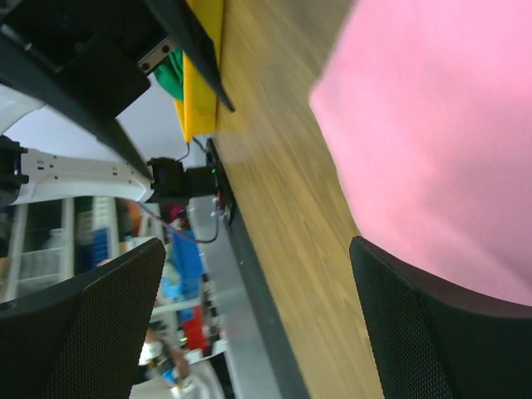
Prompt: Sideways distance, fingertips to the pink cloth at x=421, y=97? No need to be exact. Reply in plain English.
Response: Roughly 4 in right for the pink cloth at x=421, y=97.

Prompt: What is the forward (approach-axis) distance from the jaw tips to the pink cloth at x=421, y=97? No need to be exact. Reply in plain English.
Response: Looks like 3 in.

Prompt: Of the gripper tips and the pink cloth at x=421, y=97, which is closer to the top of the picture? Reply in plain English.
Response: The pink cloth at x=421, y=97 is nearer the top of the picture than the gripper tips.

